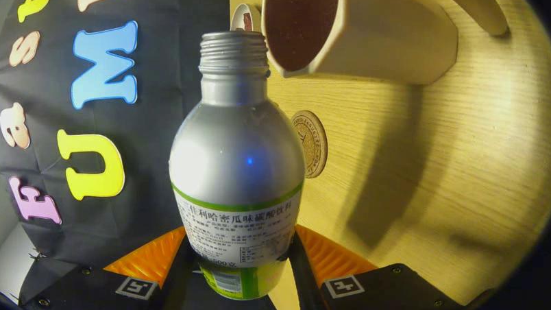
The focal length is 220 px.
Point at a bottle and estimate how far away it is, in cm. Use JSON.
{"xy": [236, 158], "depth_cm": 7.8}
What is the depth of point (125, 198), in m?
0.758
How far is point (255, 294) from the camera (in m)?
0.121
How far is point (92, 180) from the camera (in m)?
0.721
